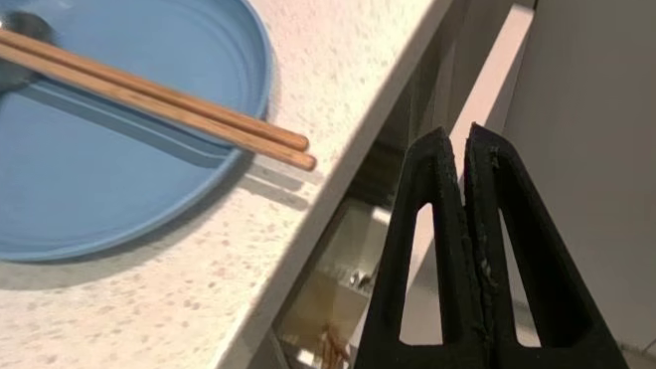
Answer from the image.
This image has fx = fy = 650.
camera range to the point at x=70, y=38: 0.410 m
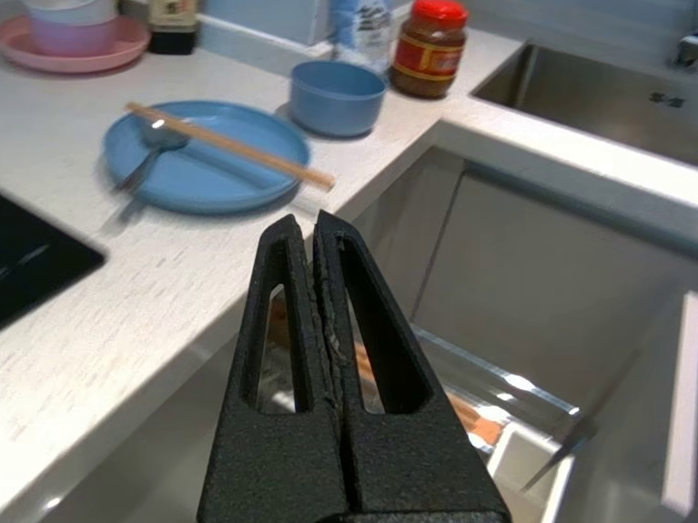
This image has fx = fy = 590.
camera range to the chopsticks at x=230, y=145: 0.557 m
